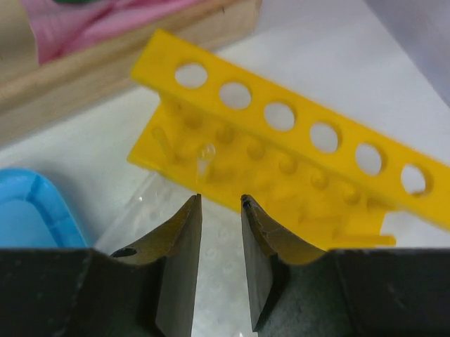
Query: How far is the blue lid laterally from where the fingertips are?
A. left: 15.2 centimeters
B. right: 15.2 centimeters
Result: A
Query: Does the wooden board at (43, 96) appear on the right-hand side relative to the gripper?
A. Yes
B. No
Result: B
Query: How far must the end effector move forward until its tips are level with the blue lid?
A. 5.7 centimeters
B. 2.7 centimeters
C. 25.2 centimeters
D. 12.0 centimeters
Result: B
